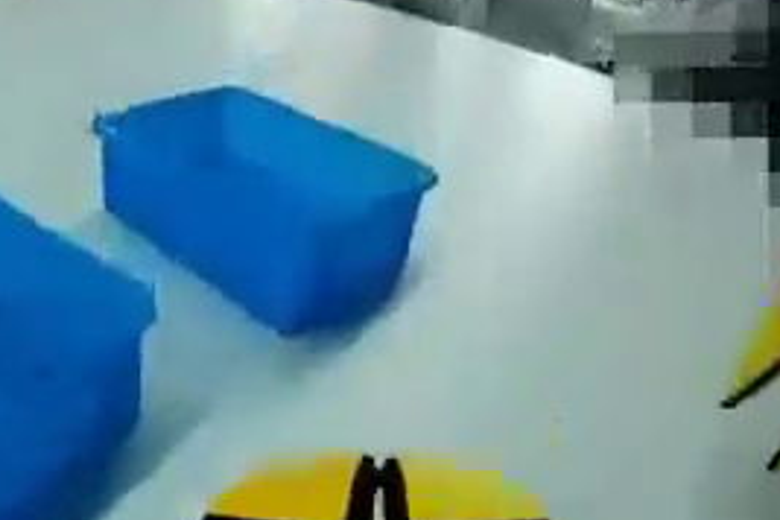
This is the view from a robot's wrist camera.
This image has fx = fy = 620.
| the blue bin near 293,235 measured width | 17.8 centimeters |
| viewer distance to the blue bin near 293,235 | 26.2 centimeters |
